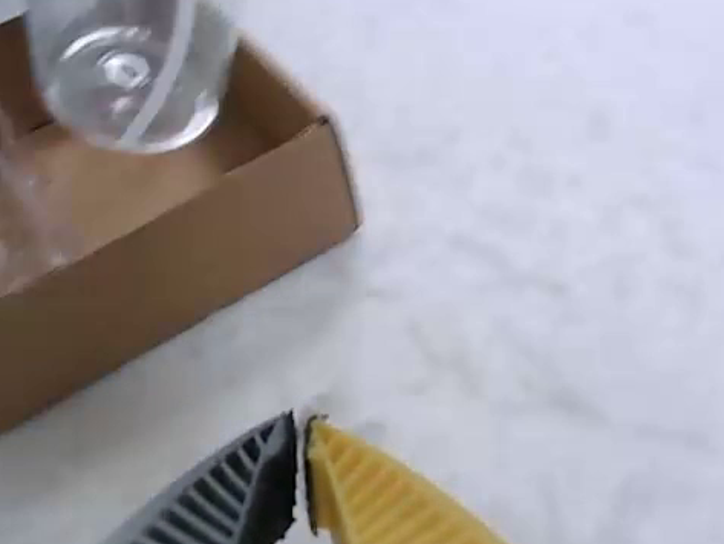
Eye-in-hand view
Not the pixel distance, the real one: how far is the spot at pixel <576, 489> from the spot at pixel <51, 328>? 17.6 cm
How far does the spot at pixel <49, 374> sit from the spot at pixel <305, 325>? 9.4 cm
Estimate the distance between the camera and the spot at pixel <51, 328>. 23.0 cm
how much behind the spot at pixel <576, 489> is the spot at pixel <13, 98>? 11.9 cm
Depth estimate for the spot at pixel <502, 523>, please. 19.9 cm
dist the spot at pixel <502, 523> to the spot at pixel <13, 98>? 28.3 cm
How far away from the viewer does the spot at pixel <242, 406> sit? 24.2 cm
